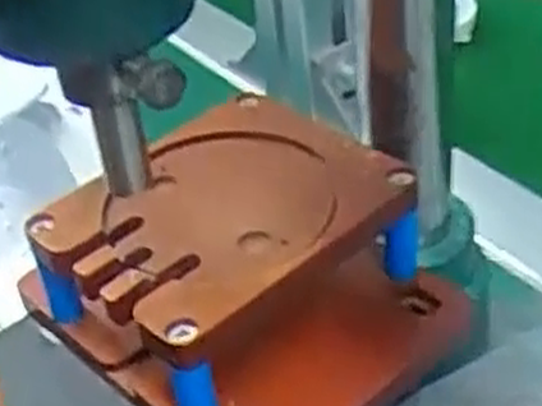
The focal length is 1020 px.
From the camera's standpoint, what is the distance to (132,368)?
0.895 ft

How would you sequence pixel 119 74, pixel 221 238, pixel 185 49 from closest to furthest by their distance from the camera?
pixel 119 74 → pixel 221 238 → pixel 185 49

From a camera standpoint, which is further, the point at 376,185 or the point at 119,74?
the point at 376,185

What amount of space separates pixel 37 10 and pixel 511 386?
196 mm

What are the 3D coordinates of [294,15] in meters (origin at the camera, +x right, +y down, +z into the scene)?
(0.010, -0.081, 0.442)

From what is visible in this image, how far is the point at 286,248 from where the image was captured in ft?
0.850

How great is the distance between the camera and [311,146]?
288mm

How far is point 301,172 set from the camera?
284 millimetres

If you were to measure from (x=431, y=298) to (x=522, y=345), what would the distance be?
2.78 inches

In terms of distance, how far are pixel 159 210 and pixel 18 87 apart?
0.253 m

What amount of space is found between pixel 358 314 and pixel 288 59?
0.670 feet

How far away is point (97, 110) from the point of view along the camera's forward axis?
0.731 ft

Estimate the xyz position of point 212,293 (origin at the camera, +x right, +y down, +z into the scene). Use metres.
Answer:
(-0.014, 0.022, 0.246)

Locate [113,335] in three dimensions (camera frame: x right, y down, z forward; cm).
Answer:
(-4.4, 3.7, 28.3)

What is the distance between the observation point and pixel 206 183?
0.286m

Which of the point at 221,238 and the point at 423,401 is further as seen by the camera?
the point at 423,401

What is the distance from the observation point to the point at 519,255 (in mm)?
396

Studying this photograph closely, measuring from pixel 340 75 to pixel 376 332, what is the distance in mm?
192

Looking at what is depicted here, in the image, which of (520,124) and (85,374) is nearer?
(85,374)

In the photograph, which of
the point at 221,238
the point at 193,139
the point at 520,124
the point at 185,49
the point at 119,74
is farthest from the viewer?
the point at 520,124

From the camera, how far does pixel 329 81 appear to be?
1.480ft

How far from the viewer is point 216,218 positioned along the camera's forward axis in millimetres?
275

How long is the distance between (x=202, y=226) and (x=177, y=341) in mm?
44
